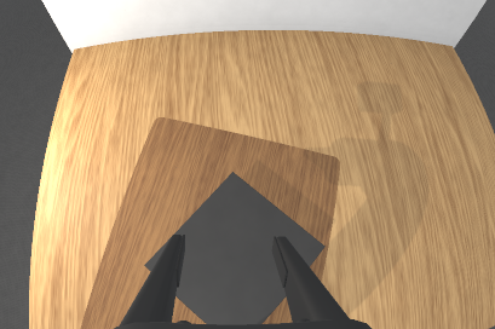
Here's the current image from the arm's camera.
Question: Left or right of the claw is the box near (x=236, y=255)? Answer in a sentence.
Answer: Relative to the end effector, the box near (x=236, y=255) falls on the right.

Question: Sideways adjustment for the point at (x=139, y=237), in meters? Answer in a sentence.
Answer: Lining my fingers up with the point at (x=139, y=237) takes a sideways move of 0.13 meters left.

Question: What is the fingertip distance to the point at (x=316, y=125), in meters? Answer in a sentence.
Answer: Measured at the fingertips, my distance to the point at (x=316, y=125) is 0.44 meters.

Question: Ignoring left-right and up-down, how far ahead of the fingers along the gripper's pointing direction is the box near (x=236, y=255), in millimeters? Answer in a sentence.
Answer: For the fingertips to be even with the box near (x=236, y=255), the arm must advance 173 millimeters.

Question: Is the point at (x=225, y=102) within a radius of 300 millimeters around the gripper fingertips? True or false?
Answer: false

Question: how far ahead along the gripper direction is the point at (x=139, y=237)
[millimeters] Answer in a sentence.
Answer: The remaining forward travel before the fingers are even with the point at (x=139, y=237) is 277 millimeters.

